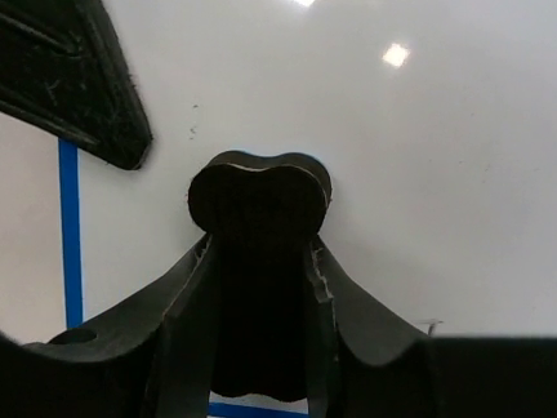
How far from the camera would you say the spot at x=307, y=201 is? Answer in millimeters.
The depth is 134 millimeters.
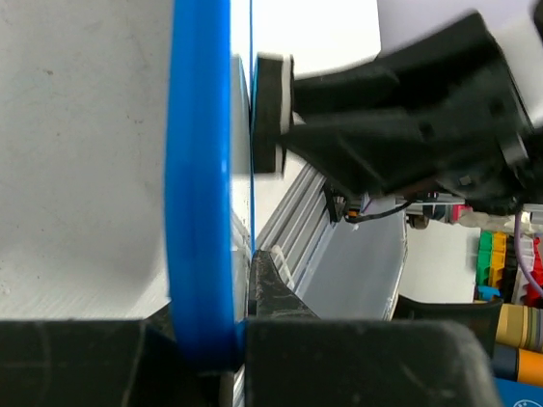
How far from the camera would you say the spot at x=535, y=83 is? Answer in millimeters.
The depth is 200 millimeters.
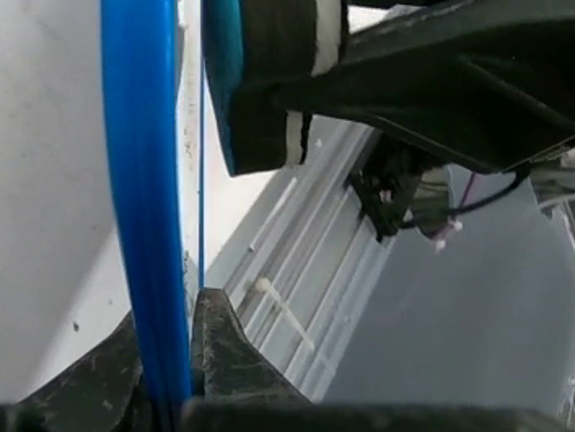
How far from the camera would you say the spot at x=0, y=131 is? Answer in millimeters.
The depth is 273 millimeters.
